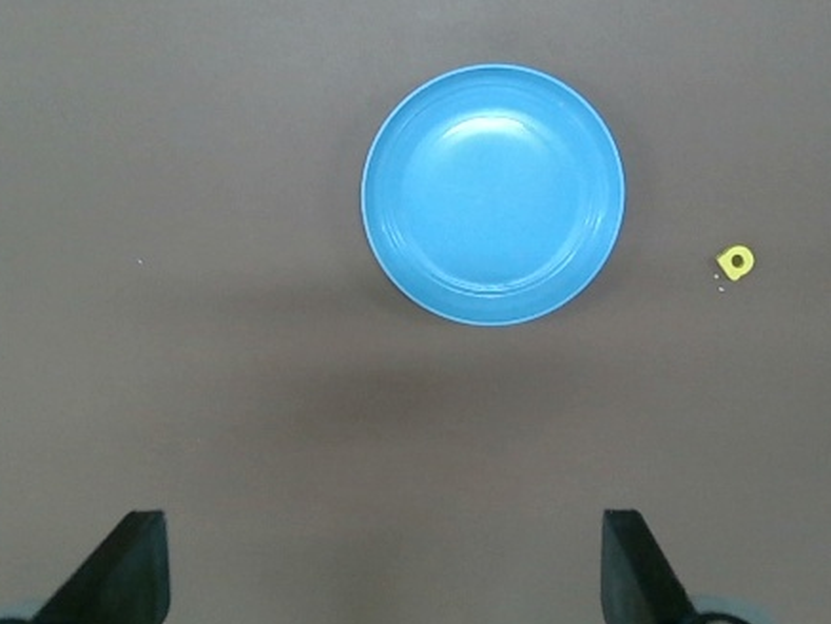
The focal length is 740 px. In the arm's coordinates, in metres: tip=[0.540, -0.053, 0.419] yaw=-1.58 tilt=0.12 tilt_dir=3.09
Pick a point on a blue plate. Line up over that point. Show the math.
Blue plate: at (493, 191)
Going straight down, the gripper lands at: (423, 219)
Gap right in the picture ~ 0.054 m
Gap up in the picture ~ 0.020 m
Picture right, in the arm's axes = (cos(yaw), sin(yaw)) = (cos(-1.58), sin(-1.58)) = (-0.009, -1.000)
Picture up, in the arm's axes = (-sin(yaw), cos(yaw)) = (1.000, -0.009)
Move = gap right * picture right + gap up * picture up = 0.054 * (-0.009, -1.000) + 0.020 * (1.000, -0.009) = (0.020, -0.054) m
Target = tip + move = (0.540, -0.053) + (0.020, -0.054) = (0.560, -0.107) m
Distance to move = sqrt(0.020**2 + (-0.054)**2) = 0.058 m
Lined up before moving (within 0.02 m)? 0.058 >= 0.02, so no
